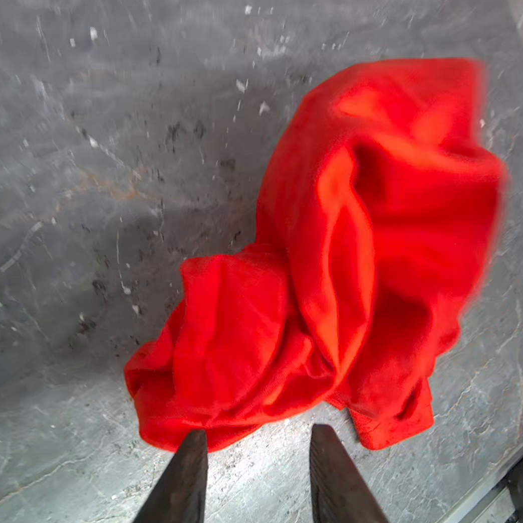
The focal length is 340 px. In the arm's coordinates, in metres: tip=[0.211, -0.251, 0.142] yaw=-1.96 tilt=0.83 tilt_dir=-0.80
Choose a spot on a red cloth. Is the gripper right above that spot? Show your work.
Red cloth: at (315, 317)
Spot straight below the gripper: (211, 428)
Gap right in the image ~ 0.030 m
Gap up in the image ~ 0.039 m
Image right, in the arm's axes = (cos(yaw), sin(yaw)) = (cos(-1.96), sin(-1.96)) = (-0.379, -0.925)
Image up, in the arm's axes = (-sin(yaw), cos(yaw)) = (0.925, -0.379)
Move = gap right * image right + gap up * image up = 0.030 * (-0.379, -0.925) + 0.039 * (0.925, -0.379) = (0.025, -0.043) m
Goal = tip + move = (0.211, -0.251) + (0.025, -0.043) = (0.236, -0.294) m
Length of the move = sqrt(0.025**2 + (-0.043)**2) = 0.050 m
Lined up (within 0.02 m)? 0.050 >= 0.02, so no
